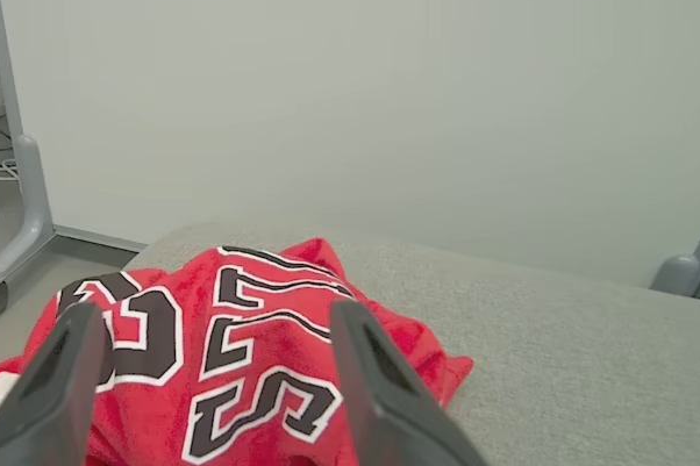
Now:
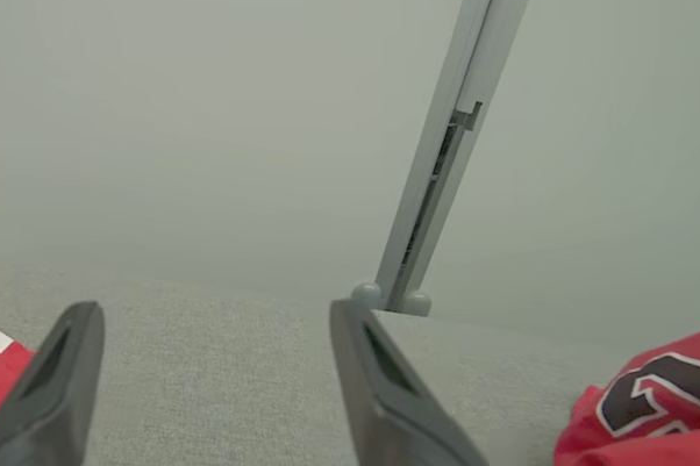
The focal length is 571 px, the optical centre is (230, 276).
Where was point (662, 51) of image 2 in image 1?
out of view
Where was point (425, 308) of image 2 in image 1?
out of view
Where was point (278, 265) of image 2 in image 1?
[574, 231]
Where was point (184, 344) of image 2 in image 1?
[558, 346]
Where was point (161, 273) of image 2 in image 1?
[440, 233]
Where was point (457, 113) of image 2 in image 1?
out of view
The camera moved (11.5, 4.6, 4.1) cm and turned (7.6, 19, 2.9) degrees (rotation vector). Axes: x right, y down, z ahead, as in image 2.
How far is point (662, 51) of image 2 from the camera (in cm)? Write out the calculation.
Match in image 1: out of view, so can't triangulate
Estimated depth ~ 66.7 cm
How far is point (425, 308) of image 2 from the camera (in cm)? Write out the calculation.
Match in image 1: out of view, so can't triangulate
Estimated depth ~ 81.6 cm
